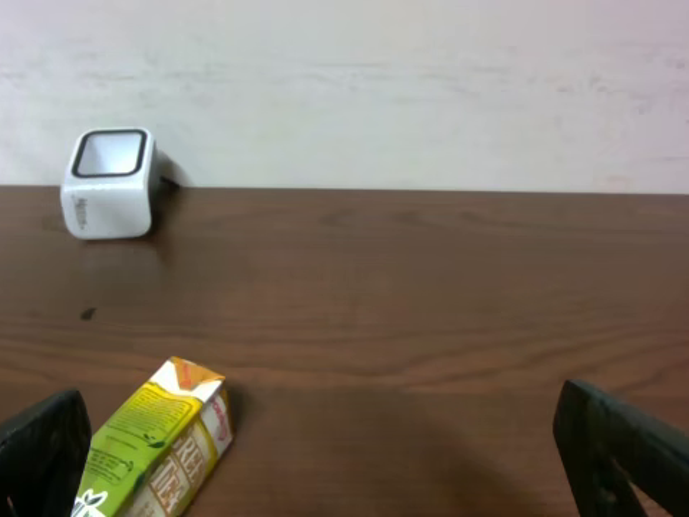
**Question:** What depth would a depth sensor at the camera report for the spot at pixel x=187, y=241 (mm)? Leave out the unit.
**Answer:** 481

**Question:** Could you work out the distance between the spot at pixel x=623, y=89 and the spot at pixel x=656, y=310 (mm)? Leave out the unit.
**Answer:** 295

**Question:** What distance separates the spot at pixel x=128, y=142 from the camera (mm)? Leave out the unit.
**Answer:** 502

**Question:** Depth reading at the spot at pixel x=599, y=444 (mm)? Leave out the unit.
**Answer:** 84

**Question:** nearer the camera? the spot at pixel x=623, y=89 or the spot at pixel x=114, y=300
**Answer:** spot at pixel x=114, y=300

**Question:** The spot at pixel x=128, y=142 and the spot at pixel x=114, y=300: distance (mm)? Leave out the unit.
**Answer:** 204

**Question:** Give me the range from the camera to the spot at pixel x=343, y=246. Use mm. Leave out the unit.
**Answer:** 486

